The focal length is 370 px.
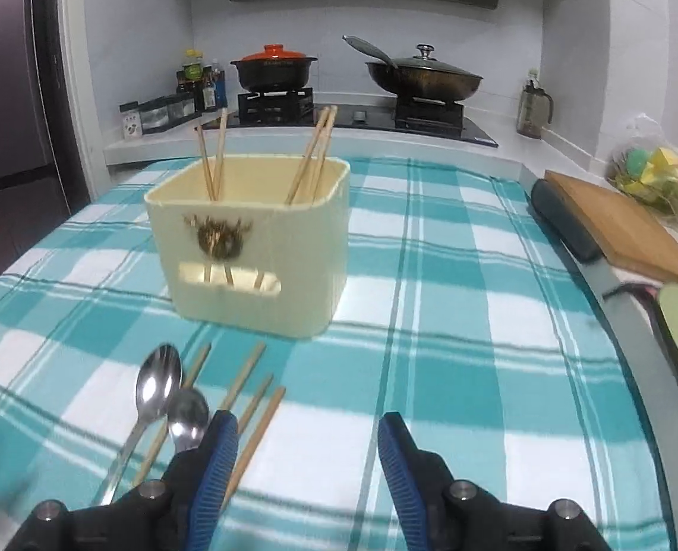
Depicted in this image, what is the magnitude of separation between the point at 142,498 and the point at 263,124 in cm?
90.1

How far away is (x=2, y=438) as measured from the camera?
0.19m

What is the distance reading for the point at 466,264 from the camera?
0.42 metres

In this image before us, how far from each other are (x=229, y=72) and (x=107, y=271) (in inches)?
43.01

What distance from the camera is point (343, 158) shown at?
741mm

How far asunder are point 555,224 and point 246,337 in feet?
1.52

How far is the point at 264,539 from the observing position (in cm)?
16.7

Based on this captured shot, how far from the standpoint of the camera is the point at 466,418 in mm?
244

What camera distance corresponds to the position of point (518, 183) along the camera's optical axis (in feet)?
2.26

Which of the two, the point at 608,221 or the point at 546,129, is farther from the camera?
the point at 546,129

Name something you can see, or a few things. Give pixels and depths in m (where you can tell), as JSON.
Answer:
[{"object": "wok", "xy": [422, 74], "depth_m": 0.769}, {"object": "red-lidded pot", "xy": [273, 69], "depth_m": 0.865}, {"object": "cream utensil holder", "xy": [252, 249], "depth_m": 0.265}, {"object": "wooden cutting board", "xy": [627, 225]}]

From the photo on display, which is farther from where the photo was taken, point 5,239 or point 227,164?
point 5,239

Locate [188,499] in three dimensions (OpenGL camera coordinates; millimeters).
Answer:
(-34, -51, -67)

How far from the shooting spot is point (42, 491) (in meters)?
0.16

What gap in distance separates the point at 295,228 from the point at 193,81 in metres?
1.14

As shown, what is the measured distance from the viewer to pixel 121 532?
0.167 ft

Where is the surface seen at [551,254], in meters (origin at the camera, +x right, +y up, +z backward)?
(0.312, 0.040, -0.471)

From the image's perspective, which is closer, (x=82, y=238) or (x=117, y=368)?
(x=117, y=368)
